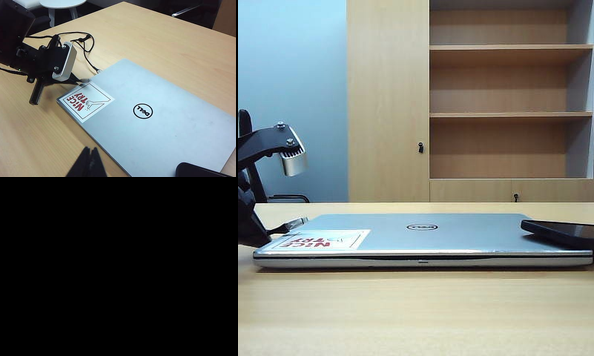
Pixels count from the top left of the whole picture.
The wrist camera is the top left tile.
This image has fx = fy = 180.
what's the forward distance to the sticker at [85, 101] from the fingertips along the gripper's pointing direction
approximately 26.2 centimeters
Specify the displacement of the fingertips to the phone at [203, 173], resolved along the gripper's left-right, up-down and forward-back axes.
right 14.8 centimeters, down 17.5 centimeters and forward 10.6 centimeters
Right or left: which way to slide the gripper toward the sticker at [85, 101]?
left
